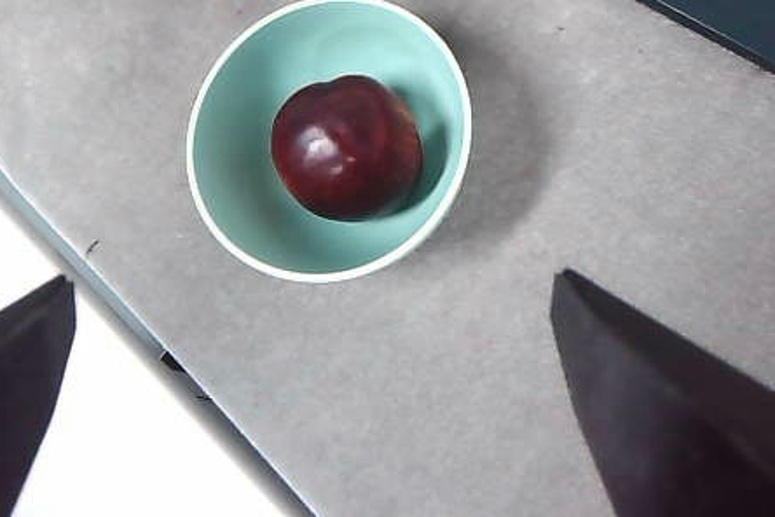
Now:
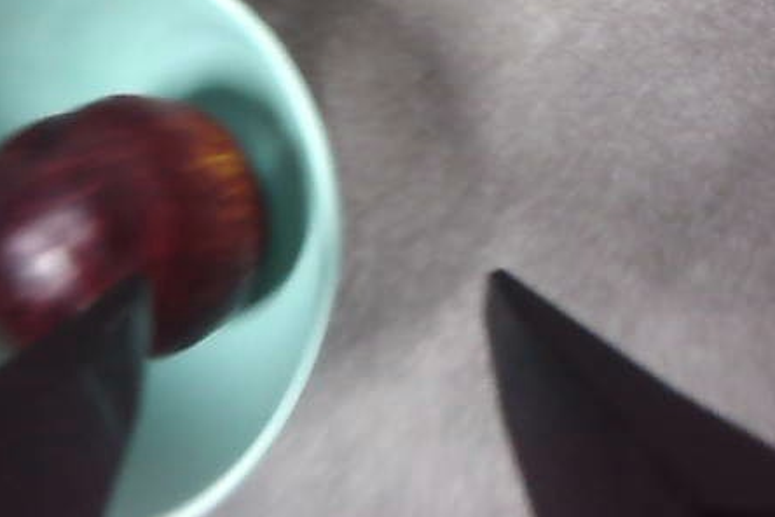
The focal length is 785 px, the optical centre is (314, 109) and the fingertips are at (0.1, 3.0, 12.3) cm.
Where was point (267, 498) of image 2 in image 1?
[405, 318]
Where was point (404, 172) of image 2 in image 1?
[501, 146]
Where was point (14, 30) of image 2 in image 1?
[297, 43]
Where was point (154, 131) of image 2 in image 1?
[376, 92]
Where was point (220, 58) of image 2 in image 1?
[407, 72]
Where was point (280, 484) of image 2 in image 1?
[413, 311]
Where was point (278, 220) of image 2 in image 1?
[429, 160]
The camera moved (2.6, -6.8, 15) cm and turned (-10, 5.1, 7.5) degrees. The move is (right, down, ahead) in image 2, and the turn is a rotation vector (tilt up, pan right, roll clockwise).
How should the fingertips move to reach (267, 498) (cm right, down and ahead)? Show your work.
Match in image 1: (405, 318)
Lens distortion: small
Corrected for the turn = (405, 318) rotated by (10, -5.1, -7.5) degrees = (350, 167)
Disparity in y = 167 − 498 = -331 px
Pixels from centre = 167 − 109 = 58 px
Depth = (focal length × move down − pixels from centre × move ahead) / disparity = (785 × (-6.8) − 58 × 15) / (-331) = (-5338 − 870) / (-331) = -6208 / (-331) = 18.8 cm
Right of the camera = (x − centre x) × depth / focal length = (267 − 314) × 18.8 / 785 = -1.1 cm
Down from the camera = (y − centre y) × depth / focal length = (498 − 109) × 18.8 / 785 = 9.3 cm
Offset = (right, down, depth) − fingertips = (-1.1, 9.3, 18.8) − (0.1, 3.0, 12.3) = (-1.2, 6.3, 6.5) cm
Between the fingers? no
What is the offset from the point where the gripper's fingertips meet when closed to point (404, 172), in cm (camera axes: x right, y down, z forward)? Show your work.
Match in image 1: (501, 146)
Lens distortion: small
Corrected for the turn = (501, 146) rotated by (10, -5.1, -7.5) degrees = (424, -11)
Disparity in y = -11 − 172 = -183 px
Pixels from centre = -11 − 109 = -120 px
Depth = (focal length × move down − pixels from centre × move ahead) / disparity = (785 × (-6.8) − (-120) × 15) / (-183) = (-5338 − (-1800)) / (-183) = -3538 / (-183) = 19.3 cm
Right of the camera = (x − centre x) × depth / focal length = (404 − 314) × 19.3 / 785 = 2.2 cm
Down from the camera = (y − centre y) × depth / focal length = (172 − 109) × 19.3 / 785 = 1.5 cm
Offset = (right, down, depth) − fingertips = (2.2, 1.5, 19.3) − (0.1, 3.0, 12.3) = (2.1, -1.5, 7.0) cm
Between the fingers? no
